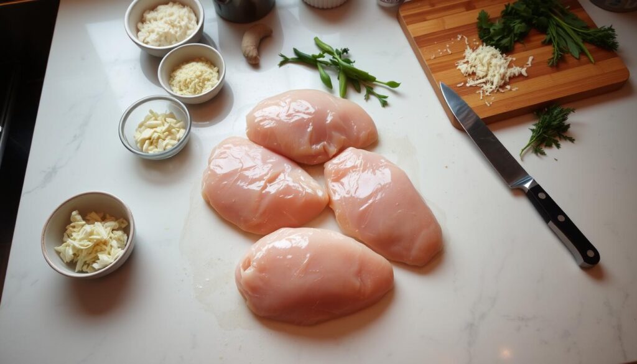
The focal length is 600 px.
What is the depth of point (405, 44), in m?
0.802
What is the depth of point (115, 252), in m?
0.636
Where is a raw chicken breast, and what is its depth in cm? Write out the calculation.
Location: (311, 276)
Edges: (234, 276), (392, 275)
Apparent size = sqrt((392 - 234)^2 + (276 - 275)^2) = 158 px
Actual size: about 16.5 cm
Distance = focal length * actual size / apparent size = 600 * 16.5 / 158 = 62.7 cm
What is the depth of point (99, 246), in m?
0.635
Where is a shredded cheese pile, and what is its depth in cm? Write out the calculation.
Location: (489, 69)
Edges: (455, 63), (526, 75)
Apparent size = sqrt((526 - 455)^2 + (75 - 63)^2) = 72 px
Actual size: about 9.0 cm
Distance = focal length * actual size / apparent size = 600 * 9.0 / 72 = 75.0 cm
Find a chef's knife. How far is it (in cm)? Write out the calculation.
Location: (522, 180)
Edges: (440, 82), (594, 264)
Apparent size = sqrt((594 - 440)^2 + (264 - 82)^2) = 238 px
Actual size: about 27.7 cm
Distance = focal length * actual size / apparent size = 600 * 27.7 / 238 = 69.8 cm
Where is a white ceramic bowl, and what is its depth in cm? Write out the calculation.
Location: (84, 209)
Edges: (44, 256), (125, 204)
Apparent size = sqrt((125 - 44)^2 + (256 - 204)^2) = 96 px
Actual size: about 10.4 cm
Distance = focal length * actual size / apparent size = 600 * 10.4 / 96 = 65.0 cm
